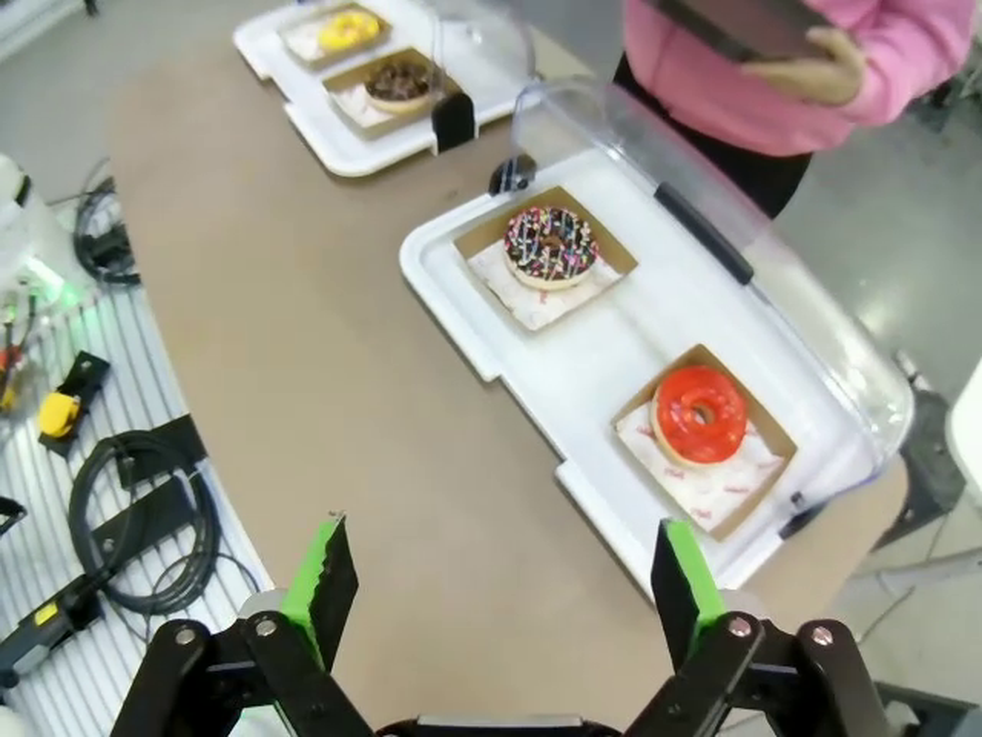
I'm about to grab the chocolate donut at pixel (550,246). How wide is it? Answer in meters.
0.093 m
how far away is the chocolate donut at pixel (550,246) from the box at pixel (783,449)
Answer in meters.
0.300 m
